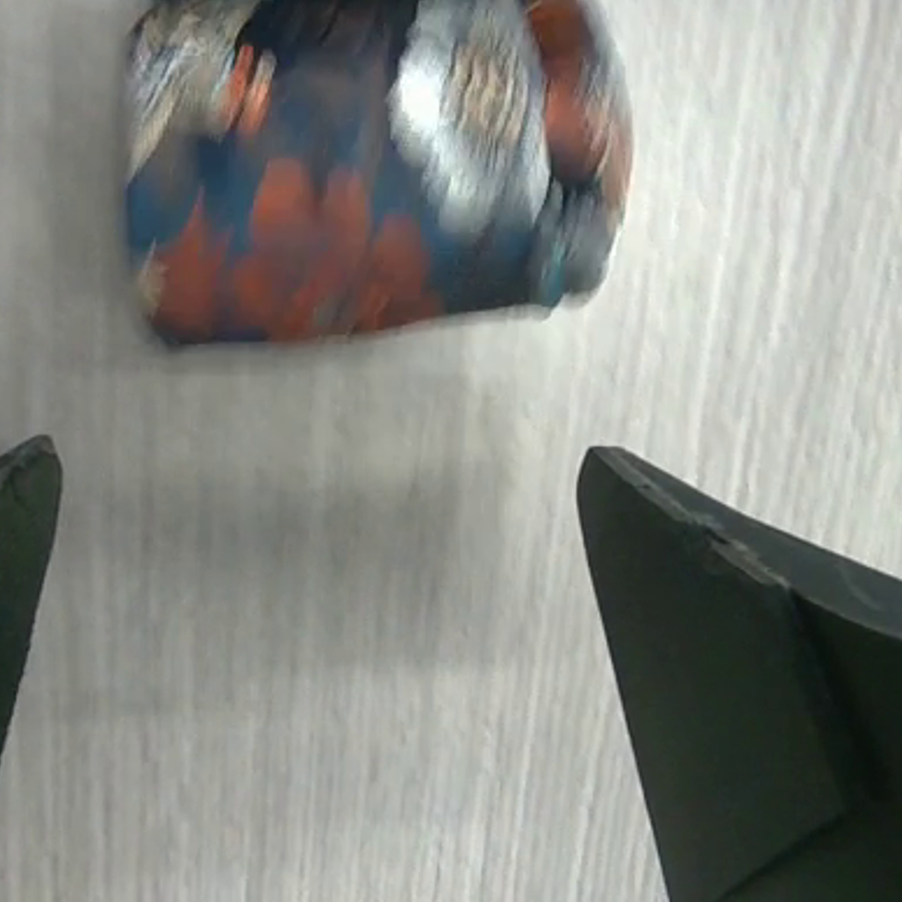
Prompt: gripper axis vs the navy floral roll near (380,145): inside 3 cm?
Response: No.

